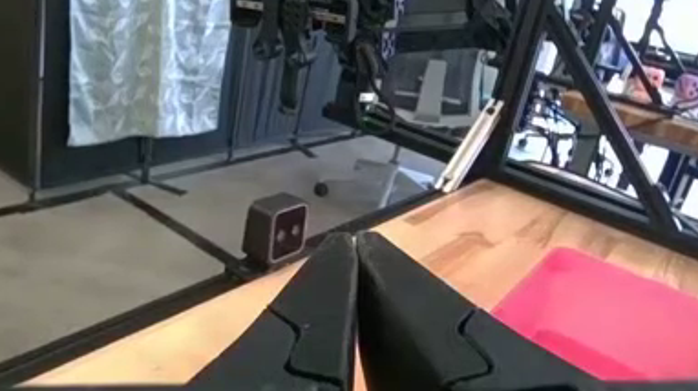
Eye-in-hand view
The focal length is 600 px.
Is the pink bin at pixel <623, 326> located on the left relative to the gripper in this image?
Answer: No
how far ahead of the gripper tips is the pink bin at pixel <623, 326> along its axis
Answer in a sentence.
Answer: For the fingertips to be even with the pink bin at pixel <623, 326>, the arm must advance 274 millimeters.
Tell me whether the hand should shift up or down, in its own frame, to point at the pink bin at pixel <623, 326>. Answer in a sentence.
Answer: In the gripper's own frame, the vertical direction toward the pink bin at pixel <623, 326> is down.
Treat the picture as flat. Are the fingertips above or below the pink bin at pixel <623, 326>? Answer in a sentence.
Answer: The fingertips appear above the pink bin at pixel <623, 326> in the picture.
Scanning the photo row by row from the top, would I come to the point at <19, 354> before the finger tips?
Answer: No.
